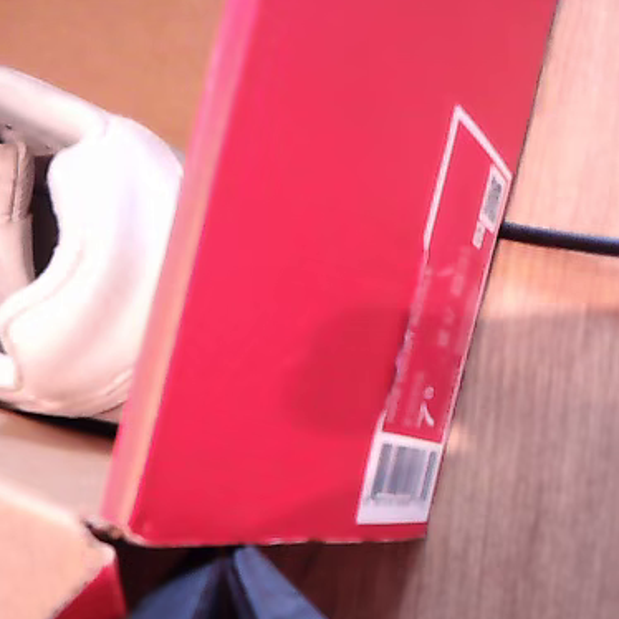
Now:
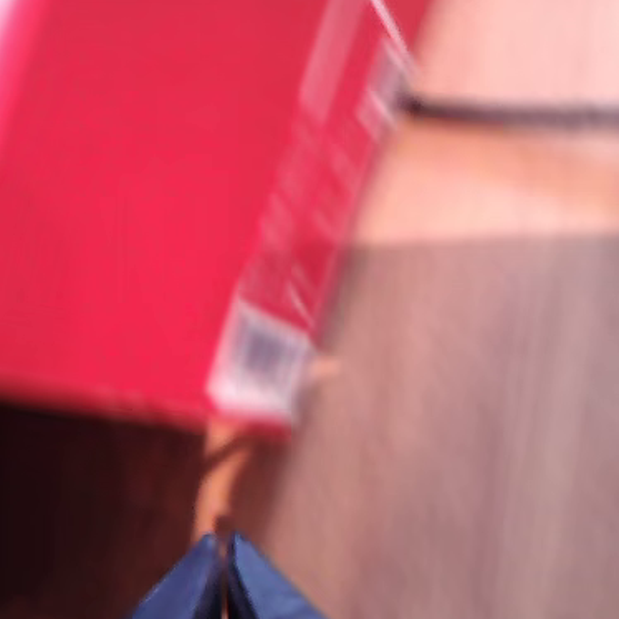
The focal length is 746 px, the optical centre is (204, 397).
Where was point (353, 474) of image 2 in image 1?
[490, 602]
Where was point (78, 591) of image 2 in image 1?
out of view
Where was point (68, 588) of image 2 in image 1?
out of view
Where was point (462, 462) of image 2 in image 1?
[610, 601]
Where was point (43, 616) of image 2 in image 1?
out of view
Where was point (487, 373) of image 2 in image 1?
out of view
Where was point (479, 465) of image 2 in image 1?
out of view
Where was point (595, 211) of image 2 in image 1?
out of view
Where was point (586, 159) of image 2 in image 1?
out of view
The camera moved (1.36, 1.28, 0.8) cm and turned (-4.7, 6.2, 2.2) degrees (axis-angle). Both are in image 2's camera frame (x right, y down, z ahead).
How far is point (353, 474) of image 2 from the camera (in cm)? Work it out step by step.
Same point in image 1: (490, 602)
Lens distortion: small
With the camera's turn undone = (490, 602) rotated by (4.7, -6.2, -2.2) degrees = (403, 523)
Shift in x = 403 - 353 = 50 px
Pixels from centre = 403 - 204 = 199 px
Depth = (focal length * move right - pixels from centre * move ahead) / shift = (746 * 1.36 - 199 * 0.8) / 50 = (1014.56 - 159.2) / 50 = 855.36 / 50 = 17.1 cm
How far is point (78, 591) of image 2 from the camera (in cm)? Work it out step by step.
Same point in image 1: out of view, so can't triangulate
Depth ≈ 21.6 cm
